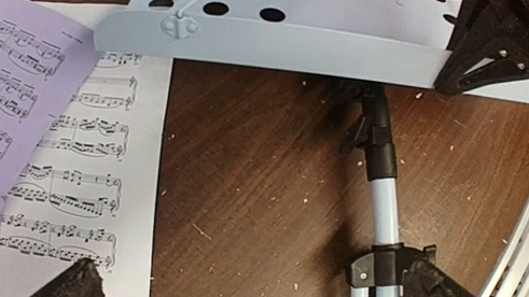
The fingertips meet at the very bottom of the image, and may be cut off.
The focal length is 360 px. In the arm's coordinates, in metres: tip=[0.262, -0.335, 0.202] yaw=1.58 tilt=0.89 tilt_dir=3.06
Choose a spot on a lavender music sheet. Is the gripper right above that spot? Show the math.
Lavender music sheet: at (9, 60)
Going straight down, the gripper lands at: (224, 272)
Gap right in the picture ~ -0.227 m
Gap up in the picture ~ 0.175 m
Picture right, in the arm's axes = (cos(yaw), sin(yaw)) = (cos(1.58), sin(1.58)) = (-0.009, 1.000)
Picture up, in the arm's axes = (-sin(yaw), cos(yaw)) = (-1.000, -0.009)
Move = gap right * picture right + gap up * picture up = -0.227 * (-0.009, 1.000) + 0.175 * (-1.000, -0.009) = (-0.173, -0.229) m
New position = tip + move = (0.262, -0.335) + (-0.173, -0.229) = (0.089, -0.564) m
Distance to move = sqrt((-0.173)**2 + (-0.229)**2) = 0.287 m
Lined up (within 0.02 m)? 0.287 >= 0.02, so no
